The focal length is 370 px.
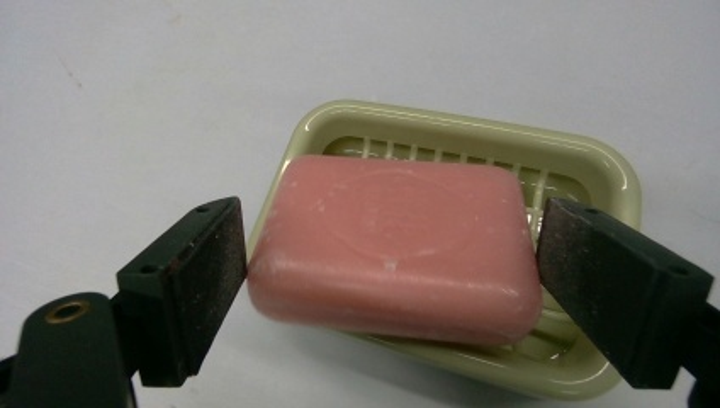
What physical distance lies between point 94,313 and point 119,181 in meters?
0.156

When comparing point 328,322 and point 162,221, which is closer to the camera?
point 328,322

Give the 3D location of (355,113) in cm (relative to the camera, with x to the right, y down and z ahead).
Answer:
(-0.1, -3.6, 14.6)

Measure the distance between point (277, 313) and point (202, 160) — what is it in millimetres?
126

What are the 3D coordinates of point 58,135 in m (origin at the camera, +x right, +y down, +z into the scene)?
(-0.173, -0.039, 0.211)

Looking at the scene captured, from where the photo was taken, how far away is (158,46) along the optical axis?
0.740 feet

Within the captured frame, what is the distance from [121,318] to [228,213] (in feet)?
0.100

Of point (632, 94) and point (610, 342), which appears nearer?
point (610, 342)

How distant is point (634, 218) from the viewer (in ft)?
0.373

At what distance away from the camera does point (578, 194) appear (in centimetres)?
13.4

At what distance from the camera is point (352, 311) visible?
0.083 m

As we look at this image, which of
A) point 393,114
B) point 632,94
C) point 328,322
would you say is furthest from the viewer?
point 632,94

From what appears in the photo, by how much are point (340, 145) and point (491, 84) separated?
8.2 cm

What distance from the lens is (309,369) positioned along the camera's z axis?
0.465ft

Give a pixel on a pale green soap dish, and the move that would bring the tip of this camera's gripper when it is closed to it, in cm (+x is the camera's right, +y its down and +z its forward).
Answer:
[586,170], offset (7.0, -1.8, 1.4)

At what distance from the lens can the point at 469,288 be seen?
8.0 centimetres

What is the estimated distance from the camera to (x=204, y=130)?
0.195 meters

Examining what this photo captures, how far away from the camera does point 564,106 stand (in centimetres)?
16.7
